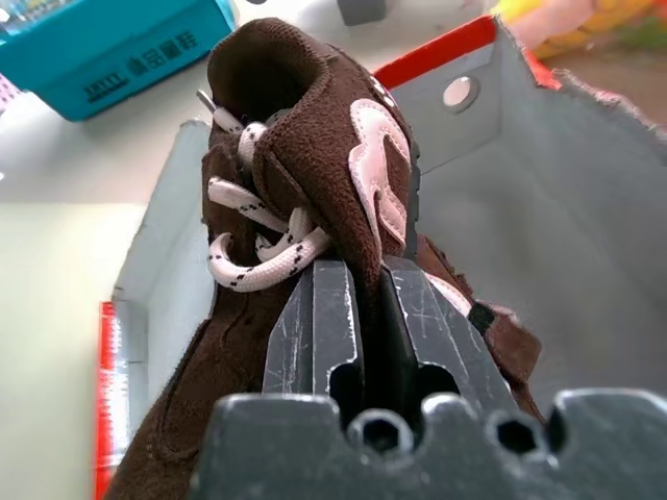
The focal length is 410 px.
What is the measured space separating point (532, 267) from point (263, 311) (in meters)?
0.149

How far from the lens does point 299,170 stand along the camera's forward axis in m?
0.092

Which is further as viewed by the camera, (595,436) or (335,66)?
(335,66)

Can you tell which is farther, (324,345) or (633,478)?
(324,345)

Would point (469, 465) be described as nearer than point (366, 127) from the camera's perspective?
Yes

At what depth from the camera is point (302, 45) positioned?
0.382 feet

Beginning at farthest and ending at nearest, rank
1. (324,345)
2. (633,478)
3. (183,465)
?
(183,465), (324,345), (633,478)

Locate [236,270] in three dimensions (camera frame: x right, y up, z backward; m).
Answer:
(-0.022, -0.005, -0.099)

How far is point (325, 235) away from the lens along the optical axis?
0.094 metres

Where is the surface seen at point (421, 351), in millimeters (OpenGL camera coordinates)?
(14, -15, -62)

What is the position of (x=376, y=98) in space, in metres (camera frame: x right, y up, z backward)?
(0.014, 0.045, -0.122)

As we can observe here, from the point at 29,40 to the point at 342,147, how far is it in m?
0.461

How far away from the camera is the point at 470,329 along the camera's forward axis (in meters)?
0.068

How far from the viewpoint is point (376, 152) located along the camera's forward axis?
0.352 feet

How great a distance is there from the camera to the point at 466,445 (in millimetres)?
47

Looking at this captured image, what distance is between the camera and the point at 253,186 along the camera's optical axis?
0.109 m

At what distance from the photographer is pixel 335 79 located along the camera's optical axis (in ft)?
0.363

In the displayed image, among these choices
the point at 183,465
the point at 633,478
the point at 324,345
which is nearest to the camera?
the point at 633,478

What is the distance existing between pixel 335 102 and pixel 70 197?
0.408 metres

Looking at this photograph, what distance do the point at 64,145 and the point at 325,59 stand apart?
496 mm

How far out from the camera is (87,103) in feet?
1.563

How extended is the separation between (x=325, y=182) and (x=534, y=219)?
0.514 ft

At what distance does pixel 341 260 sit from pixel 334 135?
31 mm
